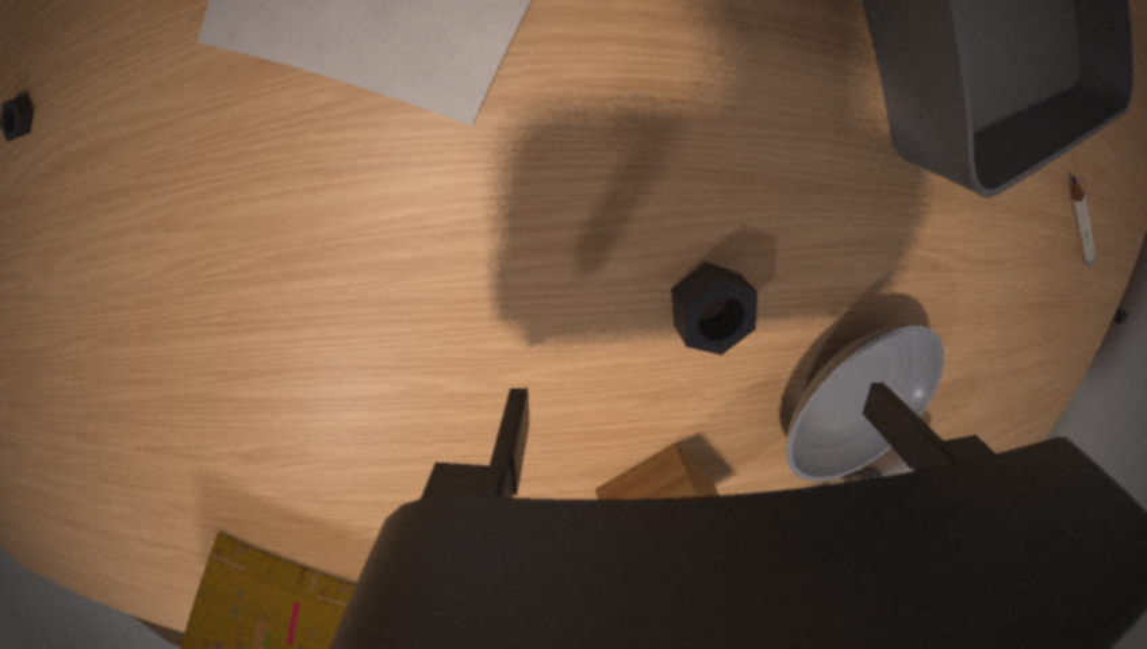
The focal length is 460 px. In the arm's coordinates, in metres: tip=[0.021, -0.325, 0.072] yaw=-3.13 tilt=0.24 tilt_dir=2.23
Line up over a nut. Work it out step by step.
Nut: at (721, 323)
Going straight down, the gripper lands at: (676, 332)
Gap right in the picture: about 0.014 m
Gap up in the picture: about 0.007 m
Picture right, in the arm's axes = (cos(yaw), sin(yaw)) = (cos(-3.13), sin(-3.13)) = (-1.000, -0.012)
Picture up, in the arm's axes = (-sin(yaw), cos(yaw)) = (0.012, -1.000)
Move = gap right * picture right + gap up * picture up = 0.014 * (-1.000, -0.012) + 0.007 * (0.012, -1.000) = (-0.014, -0.007) m
Target = tip + move = (0.021, -0.325) + (-0.014, -0.007) = (0.007, -0.332) m
Length of the move = sqrt((-0.014)^2 + (-0.007)^2) = 0.016 m
Lined up to begin with (within 0.02 m)? 0.016 < 0.02, so yes
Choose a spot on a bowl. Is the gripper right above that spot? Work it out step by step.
Bowl: at (840, 404)
Going straight down, the gripper lands at: (676, 332)
Gap right in the picture: about 0.092 m
Gap up in the picture: about -0.047 m
Picture right, in the arm's axes = (cos(yaw), sin(yaw)) = (cos(-3.13), sin(-3.13)) = (-1.000, -0.012)
Picture up, in the arm's axes = (-sin(yaw), cos(yaw)) = (0.012, -1.000)
Move = gap right * picture right + gap up * picture up = 0.092 * (-1.000, -0.012) + (-0.047) * (0.012, -1.000) = (-0.093, 0.046) m
Target = tip + move = (0.021, -0.325) + (-0.093, 0.046) = (-0.072, -0.279) m
Length of the move = sqrt((-0.093)^2 + 0.046^2) = 0.104 m
Lined up (within 0.02 m)? 0.104 >= 0.02, so no
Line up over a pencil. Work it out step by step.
Pencil: at (1082, 225)
Going straight down, the gripper lands at: (676, 332)
Gap right in the picture: about 0.284 m
Gap up in the picture: about 0.060 m
Picture right, in the arm's axes = (cos(yaw), sin(yaw)) = (cos(-3.13), sin(-3.13)) = (-1.000, -0.012)
Picture up, in the arm's axes = (-sin(yaw), cos(yaw)) = (0.012, -1.000)
Move = gap right * picture right + gap up * picture up = 0.284 * (-1.000, -0.012) + 0.060 * (0.012, -1.000) = (-0.283, -0.063) m
Target = tip + move = (0.021, -0.325) + (-0.283, -0.063) = (-0.262, -0.388) m
Length of the move = sqrt((-0.283)^2 + (-0.063)^2) = 0.290 m
Lined up to begin with (within 0.02 m)? 0.290 >= 0.02, so no
